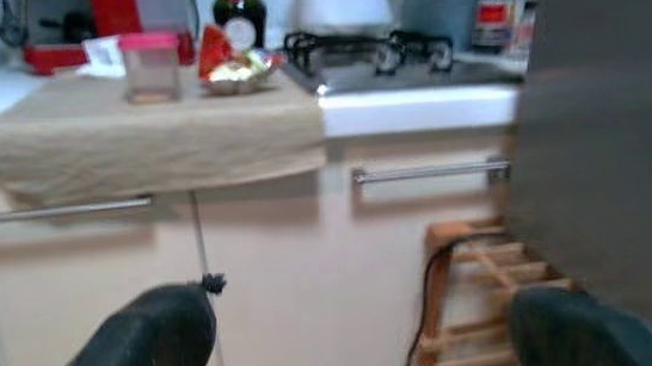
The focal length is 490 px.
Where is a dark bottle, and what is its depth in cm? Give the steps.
Position in the image: (240, 14)
Edge pixels: (213, 9), (265, 9)
Apparent size = 265 − 213 = 52 px
Real size ≈ 9.6 cm
Depth = focal length × real size / apparent size = 490 × 9.6 / 52 = 90.5 cm
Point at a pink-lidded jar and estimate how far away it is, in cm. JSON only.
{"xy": [152, 66], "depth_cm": 54.0}
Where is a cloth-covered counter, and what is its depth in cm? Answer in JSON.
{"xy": [152, 129], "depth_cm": 50.6}
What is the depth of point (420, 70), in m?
0.636
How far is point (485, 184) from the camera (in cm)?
63.1
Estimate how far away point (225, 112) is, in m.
0.520
